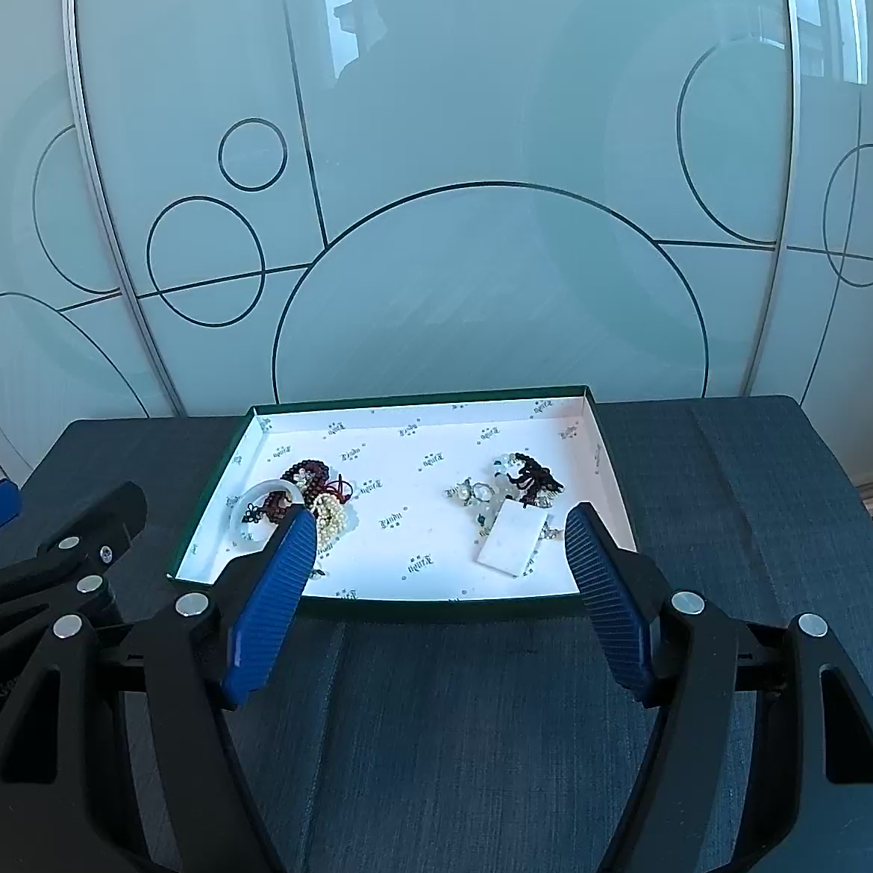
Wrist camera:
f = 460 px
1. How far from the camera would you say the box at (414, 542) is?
approximately 33.1 centimetres
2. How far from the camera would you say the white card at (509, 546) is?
approximately 31.3 centimetres
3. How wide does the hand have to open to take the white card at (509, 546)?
approximately 3.5 centimetres
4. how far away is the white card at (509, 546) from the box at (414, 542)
approximately 7.2 centimetres
